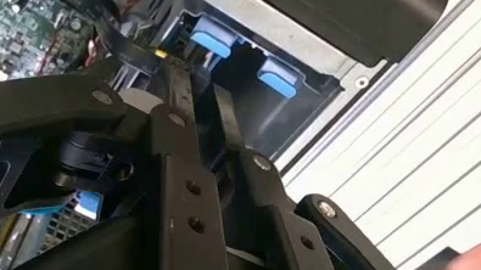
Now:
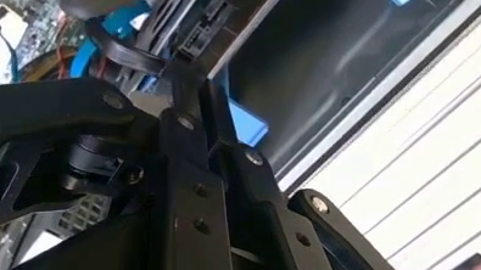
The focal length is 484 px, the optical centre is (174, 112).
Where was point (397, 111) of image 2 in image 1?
[349, 135]
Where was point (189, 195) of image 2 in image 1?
on the gripper
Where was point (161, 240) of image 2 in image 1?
on the gripper
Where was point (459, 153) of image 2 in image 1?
[410, 170]
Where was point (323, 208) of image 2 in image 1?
on the gripper
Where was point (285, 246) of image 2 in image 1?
on the gripper
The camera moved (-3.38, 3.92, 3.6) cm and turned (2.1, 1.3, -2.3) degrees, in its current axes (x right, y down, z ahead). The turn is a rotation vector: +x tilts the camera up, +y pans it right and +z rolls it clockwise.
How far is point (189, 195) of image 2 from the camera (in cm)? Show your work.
In image 1: it moves with the camera, so can't triangulate
Depth ≈ 9.1 cm
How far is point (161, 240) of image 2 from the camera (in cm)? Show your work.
In image 1: it moves with the camera, so can't triangulate
Depth ≈ 7.9 cm
